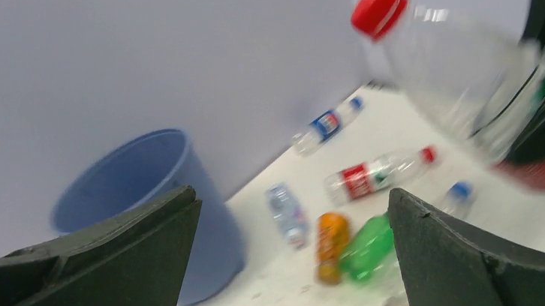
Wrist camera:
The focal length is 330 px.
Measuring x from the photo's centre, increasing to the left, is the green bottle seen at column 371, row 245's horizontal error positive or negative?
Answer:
Negative
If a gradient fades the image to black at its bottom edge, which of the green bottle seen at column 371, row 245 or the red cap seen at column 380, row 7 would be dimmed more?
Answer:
The green bottle
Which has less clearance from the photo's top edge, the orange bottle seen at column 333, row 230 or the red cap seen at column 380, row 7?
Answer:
The red cap
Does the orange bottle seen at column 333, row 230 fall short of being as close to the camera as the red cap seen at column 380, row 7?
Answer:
Yes
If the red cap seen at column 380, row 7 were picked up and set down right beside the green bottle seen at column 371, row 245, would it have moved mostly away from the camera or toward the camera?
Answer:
Away from the camera
